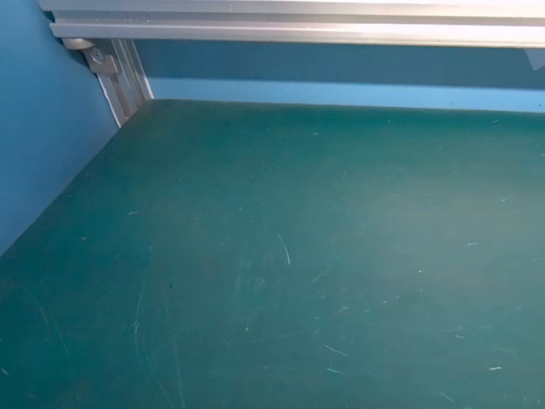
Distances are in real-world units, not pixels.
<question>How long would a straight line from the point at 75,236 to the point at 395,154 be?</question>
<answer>Roughly 234 millimetres.</answer>
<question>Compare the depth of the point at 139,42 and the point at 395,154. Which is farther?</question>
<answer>The more distant is the point at 139,42.</answer>
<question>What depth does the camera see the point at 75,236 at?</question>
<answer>Depth: 291 millimetres.</answer>
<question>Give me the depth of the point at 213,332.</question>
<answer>About 211 millimetres from the camera.</answer>
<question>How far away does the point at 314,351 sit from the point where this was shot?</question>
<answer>Maybe 189 millimetres.</answer>
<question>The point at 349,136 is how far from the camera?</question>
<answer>About 330 millimetres.</answer>
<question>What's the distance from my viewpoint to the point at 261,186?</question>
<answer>I'd say 299 millimetres.</answer>
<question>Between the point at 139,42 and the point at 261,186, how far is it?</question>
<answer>~218 millimetres</answer>
